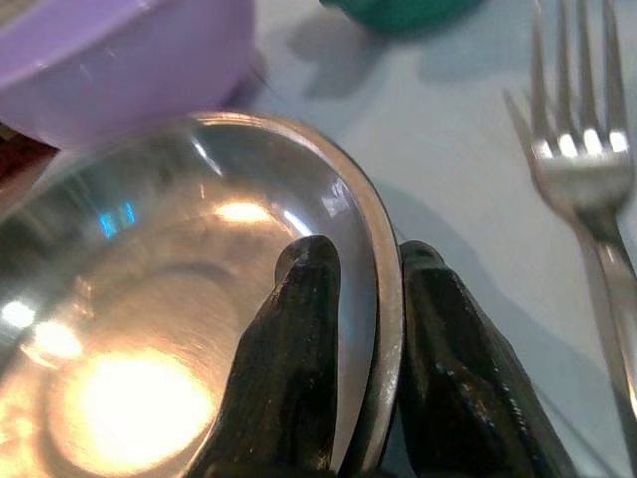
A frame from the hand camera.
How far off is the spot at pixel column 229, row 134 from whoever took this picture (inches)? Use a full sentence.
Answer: Measured from the camera, the spot at pixel column 229, row 134 is 5.6 in away.
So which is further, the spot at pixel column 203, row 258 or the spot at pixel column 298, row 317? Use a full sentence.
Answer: In this photo, of the spot at pixel column 203, row 258 and the spot at pixel column 298, row 317, the more distant one is the spot at pixel column 203, row 258.
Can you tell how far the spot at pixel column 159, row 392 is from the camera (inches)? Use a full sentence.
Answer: The depth at the spot at pixel column 159, row 392 is 4.9 in.
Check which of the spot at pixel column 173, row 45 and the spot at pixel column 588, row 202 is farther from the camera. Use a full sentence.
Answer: Between the spot at pixel column 173, row 45 and the spot at pixel column 588, row 202, the greater distance from the camera belongs to the spot at pixel column 173, row 45.
